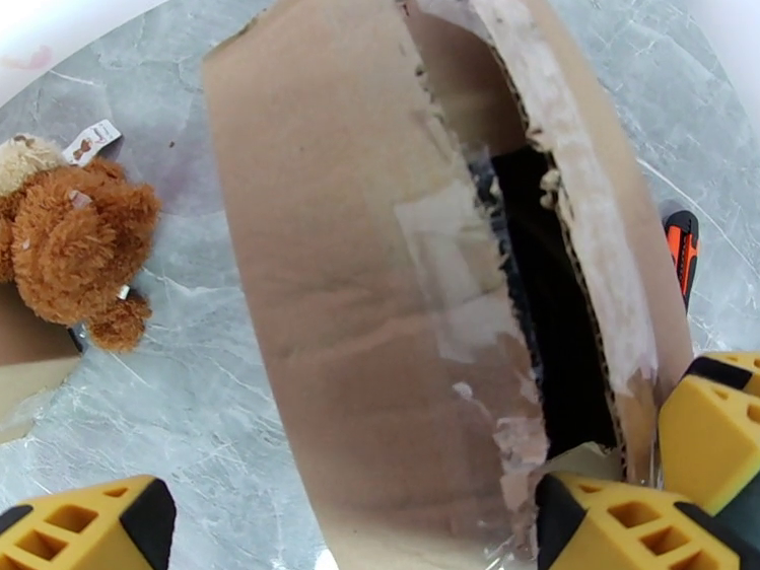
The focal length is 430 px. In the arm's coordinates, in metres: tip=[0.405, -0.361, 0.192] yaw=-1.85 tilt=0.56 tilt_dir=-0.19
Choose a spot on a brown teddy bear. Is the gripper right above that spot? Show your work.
Brown teddy bear: at (67, 231)
Going straight down, the gripper lands at: (366, 481)
Offset right in the image: about -0.158 m
Offset up in the image: about 0.087 m
Image right, in the arm's axes = (cos(yaw), sin(yaw)) = (cos(-1.85), sin(-1.85)) = (-0.276, -0.961)
Image up, in the arm's axes = (-sin(yaw), cos(yaw)) = (0.961, -0.276)
Move = offset right * image right + offset up * image up = -0.158 * (-0.276, -0.961) + 0.087 * (0.961, -0.276) = (0.127, 0.128) m
New position = tip + move = (0.405, -0.361) + (0.127, 0.128) = (0.532, -0.233) m
Distance to move = sqrt(0.127^2 + 0.128^2) = 0.180 m
Lined up (within 0.02 m)? 0.180 >= 0.02, so no
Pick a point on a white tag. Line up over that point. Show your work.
White tag: at (98, 135)
Going straight down, the gripper lands at: (366, 481)
Offset right in the image: about -0.227 m
Offset up in the image: about 0.195 m
Image right, in the arm's axes = (cos(yaw), sin(yaw)) = (cos(-1.85), sin(-1.85)) = (-0.276, -0.961)
Image up, in the arm's axes = (-sin(yaw), cos(yaw)) = (0.961, -0.276)
Move = offset right * image right + offset up * image up = -0.227 * (-0.276, -0.961) + 0.195 * (0.961, -0.276) = (0.250, 0.164) m
New position = tip + move = (0.405, -0.361) + (0.250, 0.164) = (0.655, -0.197) m
Distance to move = sqrt(0.250^2 + 0.164^2) = 0.299 m
Lined up before the move (within 0.02 m)? 0.299 >= 0.02, so no
